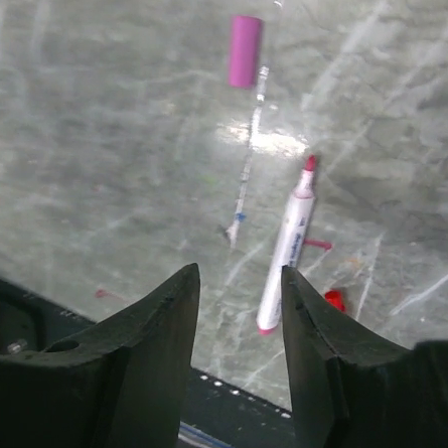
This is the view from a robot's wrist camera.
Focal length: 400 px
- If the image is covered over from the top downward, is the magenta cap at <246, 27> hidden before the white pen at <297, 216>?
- Yes.
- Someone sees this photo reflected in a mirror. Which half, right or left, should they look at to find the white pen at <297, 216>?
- Left.
